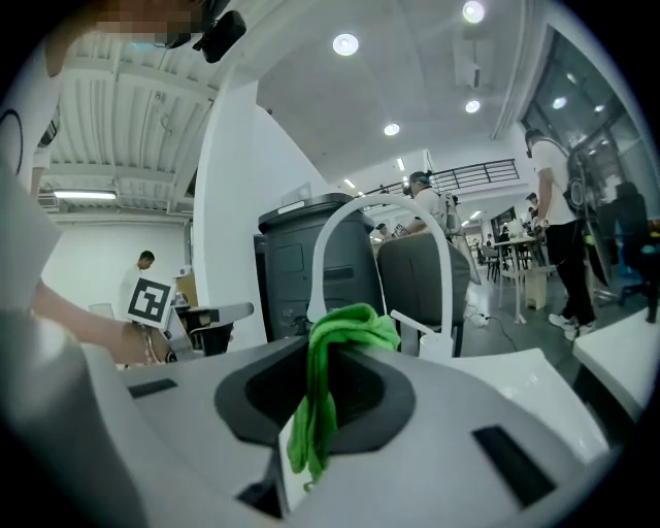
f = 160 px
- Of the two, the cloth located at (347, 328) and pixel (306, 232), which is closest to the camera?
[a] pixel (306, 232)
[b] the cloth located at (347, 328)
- [b] the cloth located at (347, 328)
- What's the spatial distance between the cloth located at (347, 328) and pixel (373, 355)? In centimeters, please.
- 2.3 cm.
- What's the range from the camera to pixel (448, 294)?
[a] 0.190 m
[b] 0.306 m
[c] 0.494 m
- [a] 0.190 m
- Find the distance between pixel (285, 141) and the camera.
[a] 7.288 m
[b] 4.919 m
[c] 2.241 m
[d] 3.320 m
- [c] 2.241 m
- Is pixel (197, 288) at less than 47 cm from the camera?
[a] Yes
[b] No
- [b] No
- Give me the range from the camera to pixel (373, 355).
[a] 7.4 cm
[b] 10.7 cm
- [a] 7.4 cm
